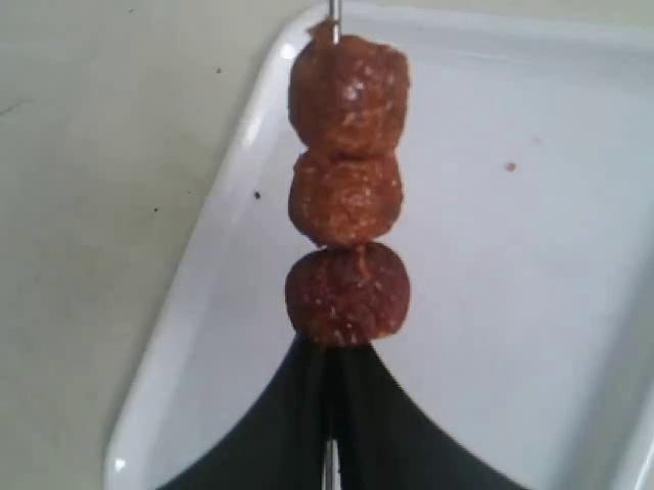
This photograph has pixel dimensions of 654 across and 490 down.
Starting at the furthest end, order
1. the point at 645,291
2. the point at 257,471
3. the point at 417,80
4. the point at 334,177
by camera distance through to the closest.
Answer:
1. the point at 417,80
2. the point at 645,291
3. the point at 334,177
4. the point at 257,471

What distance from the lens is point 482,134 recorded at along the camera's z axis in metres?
0.187

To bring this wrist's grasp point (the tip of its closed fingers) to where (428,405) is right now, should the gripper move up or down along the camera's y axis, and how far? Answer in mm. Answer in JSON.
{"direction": "down", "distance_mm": 29}

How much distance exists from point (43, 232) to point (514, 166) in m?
0.285

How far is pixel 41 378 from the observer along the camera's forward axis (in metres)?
0.294

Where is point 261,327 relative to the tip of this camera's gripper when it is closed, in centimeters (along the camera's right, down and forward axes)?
(-3.0, 1.1, 9.9)

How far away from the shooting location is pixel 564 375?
0.158 meters

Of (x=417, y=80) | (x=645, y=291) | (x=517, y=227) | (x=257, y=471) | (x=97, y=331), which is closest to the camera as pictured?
(x=257, y=471)

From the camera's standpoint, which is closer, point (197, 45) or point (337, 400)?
point (337, 400)

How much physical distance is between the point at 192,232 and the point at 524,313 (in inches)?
5.95

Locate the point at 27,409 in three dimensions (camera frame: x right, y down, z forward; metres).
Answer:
(-0.173, 0.107, 0.295)

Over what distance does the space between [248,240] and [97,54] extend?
19.1cm

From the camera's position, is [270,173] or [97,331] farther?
[97,331]

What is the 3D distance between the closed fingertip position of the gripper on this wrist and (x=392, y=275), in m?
0.031

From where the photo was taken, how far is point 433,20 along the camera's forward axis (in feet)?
0.660

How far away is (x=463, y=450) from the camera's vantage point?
7.0cm

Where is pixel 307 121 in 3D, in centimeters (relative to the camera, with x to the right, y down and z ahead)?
(-0.4, -2.0, 9.9)

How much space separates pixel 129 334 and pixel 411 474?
0.761 feet

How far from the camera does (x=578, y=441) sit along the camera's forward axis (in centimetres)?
15.3

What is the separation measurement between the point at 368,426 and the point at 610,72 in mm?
151

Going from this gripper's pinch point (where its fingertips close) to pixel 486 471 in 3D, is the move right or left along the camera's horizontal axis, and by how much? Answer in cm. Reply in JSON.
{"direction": "right", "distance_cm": 1.9}

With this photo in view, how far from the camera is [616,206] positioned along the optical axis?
16.1cm

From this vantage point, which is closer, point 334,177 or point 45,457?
point 334,177

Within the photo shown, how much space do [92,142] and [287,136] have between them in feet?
0.495

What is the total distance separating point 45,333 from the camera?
0.300m

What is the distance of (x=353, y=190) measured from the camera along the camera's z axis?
0.323 ft

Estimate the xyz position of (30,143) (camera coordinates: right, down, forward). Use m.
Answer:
(-0.204, -0.057, 0.352)
